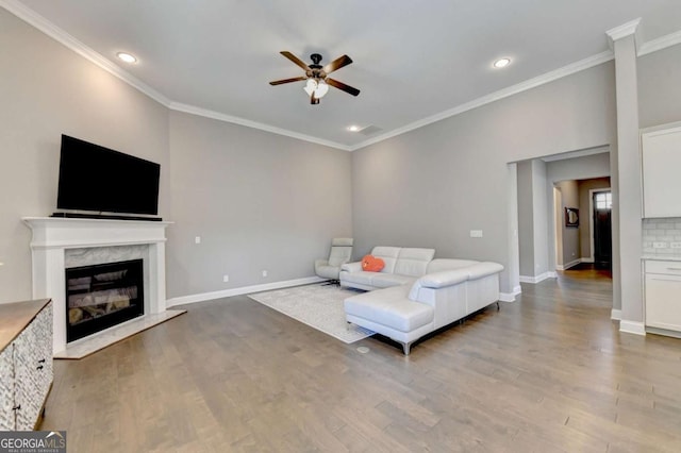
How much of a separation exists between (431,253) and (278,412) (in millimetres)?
3996

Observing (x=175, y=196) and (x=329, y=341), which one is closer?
(x=329, y=341)

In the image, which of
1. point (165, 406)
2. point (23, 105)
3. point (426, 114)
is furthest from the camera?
point (426, 114)

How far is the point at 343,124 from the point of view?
5.96m

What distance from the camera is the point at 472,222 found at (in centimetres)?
509

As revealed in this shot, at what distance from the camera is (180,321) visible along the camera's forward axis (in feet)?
12.9

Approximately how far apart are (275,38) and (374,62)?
129 centimetres

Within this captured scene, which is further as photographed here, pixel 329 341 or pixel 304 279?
pixel 304 279

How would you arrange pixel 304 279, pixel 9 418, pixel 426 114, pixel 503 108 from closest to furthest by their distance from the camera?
pixel 9 418 < pixel 503 108 < pixel 426 114 < pixel 304 279

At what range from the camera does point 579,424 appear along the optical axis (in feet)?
5.88

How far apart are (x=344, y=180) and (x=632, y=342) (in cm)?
588

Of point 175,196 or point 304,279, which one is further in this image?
point 304,279

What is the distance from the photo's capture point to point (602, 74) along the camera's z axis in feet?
12.1

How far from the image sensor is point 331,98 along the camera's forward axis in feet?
15.6

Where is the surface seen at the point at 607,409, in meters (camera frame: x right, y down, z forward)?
(1.81, 1.25, 1.92)

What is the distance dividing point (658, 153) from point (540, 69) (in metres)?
1.80

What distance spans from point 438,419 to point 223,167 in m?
5.11

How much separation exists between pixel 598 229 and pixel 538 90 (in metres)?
7.10

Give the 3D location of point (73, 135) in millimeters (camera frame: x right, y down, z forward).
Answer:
(-3117, -1064, 3305)

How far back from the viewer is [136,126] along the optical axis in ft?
13.6

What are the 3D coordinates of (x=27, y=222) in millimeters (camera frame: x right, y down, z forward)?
(-3158, -38, 2848)

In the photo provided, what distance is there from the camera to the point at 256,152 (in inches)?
229

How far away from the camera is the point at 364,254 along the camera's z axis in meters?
7.27
